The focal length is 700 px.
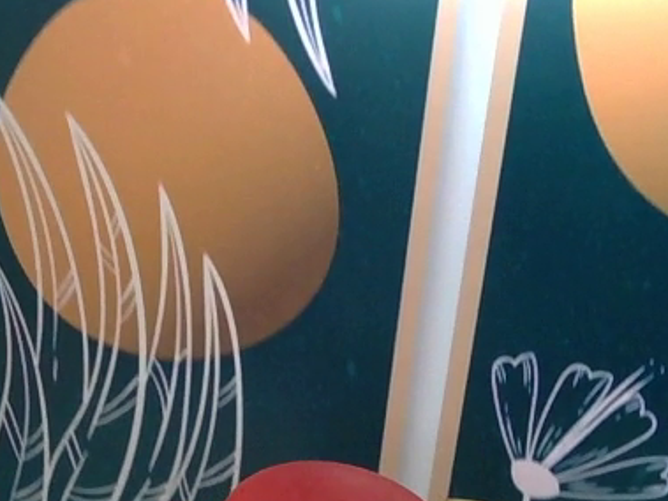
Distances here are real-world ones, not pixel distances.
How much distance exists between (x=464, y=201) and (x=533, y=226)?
38mm

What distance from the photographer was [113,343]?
44.9 cm

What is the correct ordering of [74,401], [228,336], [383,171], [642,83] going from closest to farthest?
[642,83] → [383,171] → [228,336] → [74,401]

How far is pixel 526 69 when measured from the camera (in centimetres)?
35.8

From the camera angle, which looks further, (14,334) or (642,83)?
(14,334)

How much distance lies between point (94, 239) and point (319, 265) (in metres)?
0.149

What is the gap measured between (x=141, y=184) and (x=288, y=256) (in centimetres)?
10.1

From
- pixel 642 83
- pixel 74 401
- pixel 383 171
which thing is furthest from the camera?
pixel 74 401

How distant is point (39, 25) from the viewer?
417 millimetres

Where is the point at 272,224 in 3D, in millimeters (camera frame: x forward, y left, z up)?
(406, 36, 14)

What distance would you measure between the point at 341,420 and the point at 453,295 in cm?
10.5

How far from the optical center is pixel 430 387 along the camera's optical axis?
0.403 m

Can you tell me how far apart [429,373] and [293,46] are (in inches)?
7.75

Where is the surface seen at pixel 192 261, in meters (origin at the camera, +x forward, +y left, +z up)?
(0.423, 0.086, -0.007)

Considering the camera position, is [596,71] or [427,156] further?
[427,156]

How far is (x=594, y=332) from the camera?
0.375 m

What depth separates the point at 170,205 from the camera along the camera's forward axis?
0.420 meters

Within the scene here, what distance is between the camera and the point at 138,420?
1.498 ft

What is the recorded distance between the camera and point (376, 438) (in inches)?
16.41

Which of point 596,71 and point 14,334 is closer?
point 596,71

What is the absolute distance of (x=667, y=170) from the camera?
35.1cm

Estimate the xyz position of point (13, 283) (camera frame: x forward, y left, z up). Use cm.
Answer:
(45.9, 21.7, -2.2)

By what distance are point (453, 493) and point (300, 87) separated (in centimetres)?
25.2
